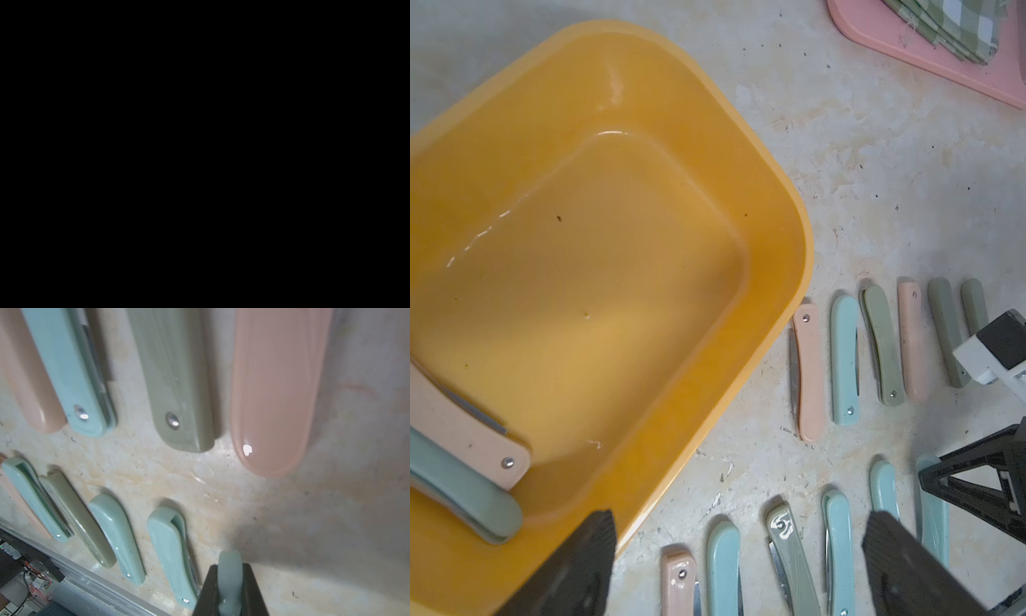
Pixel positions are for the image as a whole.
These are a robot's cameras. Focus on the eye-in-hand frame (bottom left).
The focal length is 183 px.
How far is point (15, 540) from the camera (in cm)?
30.8
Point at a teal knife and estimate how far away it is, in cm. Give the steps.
Location: (230, 560)
Edge pixels: (217, 583), (243, 583)
Apparent size = 243 − 217 = 26 px
Actual size ≈ 1.1 cm
Depth = focal length × actual size ÷ apparent size = 183 × 1.1 ÷ 26 = 7.7 cm
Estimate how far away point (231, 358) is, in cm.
5.3
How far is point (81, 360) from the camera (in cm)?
6.6
